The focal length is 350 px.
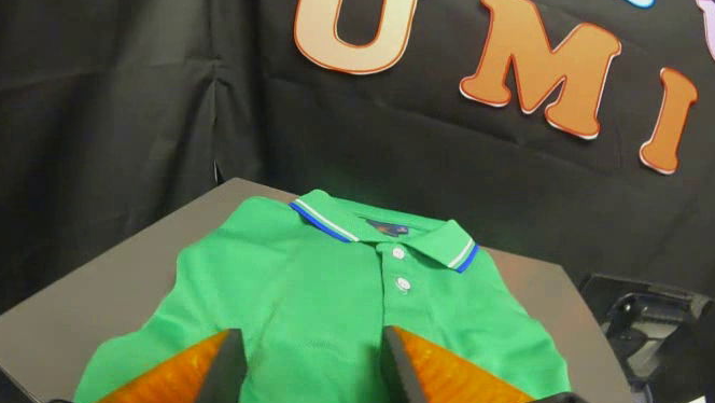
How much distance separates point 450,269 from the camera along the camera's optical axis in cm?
27.5

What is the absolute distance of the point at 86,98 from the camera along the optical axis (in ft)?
1.885

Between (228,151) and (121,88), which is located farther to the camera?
(228,151)

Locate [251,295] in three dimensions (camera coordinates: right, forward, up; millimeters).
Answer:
(-62, 197, -65)

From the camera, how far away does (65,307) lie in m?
0.154

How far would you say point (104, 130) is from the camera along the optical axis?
0.645 metres

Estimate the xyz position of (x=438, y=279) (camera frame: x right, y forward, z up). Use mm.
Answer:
(64, 262, -68)

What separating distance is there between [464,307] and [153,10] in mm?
927

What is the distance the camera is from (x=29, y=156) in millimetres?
482

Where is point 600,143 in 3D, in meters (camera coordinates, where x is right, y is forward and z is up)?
(0.649, 0.759, 0.169)

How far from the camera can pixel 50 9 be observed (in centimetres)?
39.2

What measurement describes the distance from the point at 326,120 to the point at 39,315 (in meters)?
0.838

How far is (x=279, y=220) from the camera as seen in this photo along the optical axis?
300 mm

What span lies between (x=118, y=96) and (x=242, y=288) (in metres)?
0.738

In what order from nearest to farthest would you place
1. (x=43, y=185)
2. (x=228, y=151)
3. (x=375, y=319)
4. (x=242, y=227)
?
(x=375, y=319), (x=242, y=227), (x=43, y=185), (x=228, y=151)

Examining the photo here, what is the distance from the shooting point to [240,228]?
0.276 metres

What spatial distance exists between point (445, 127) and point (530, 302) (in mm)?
626

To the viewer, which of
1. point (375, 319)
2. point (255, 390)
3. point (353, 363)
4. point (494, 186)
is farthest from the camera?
point (494, 186)

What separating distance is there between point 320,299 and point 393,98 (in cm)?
73.7

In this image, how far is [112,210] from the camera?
72.1 centimetres

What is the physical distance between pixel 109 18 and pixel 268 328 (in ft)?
2.722

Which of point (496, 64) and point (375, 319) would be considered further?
point (496, 64)

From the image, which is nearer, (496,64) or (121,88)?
(121,88)
